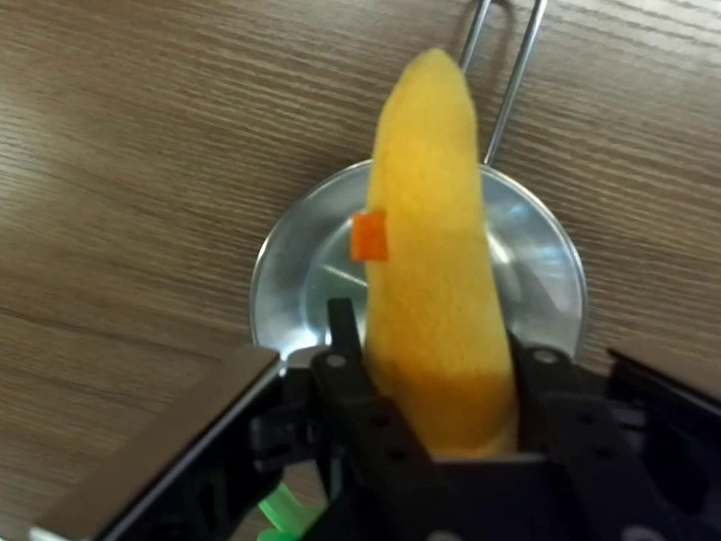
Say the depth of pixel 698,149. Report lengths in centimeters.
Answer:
23.3 centimeters.
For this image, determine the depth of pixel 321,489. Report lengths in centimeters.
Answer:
12.1 centimeters.
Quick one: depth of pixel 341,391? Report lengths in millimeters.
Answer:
110 millimeters.
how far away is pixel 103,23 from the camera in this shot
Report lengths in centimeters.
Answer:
23.3 centimeters.
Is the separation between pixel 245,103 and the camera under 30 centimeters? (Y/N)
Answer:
Y.
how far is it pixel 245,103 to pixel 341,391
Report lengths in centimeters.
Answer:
16.8 centimeters.
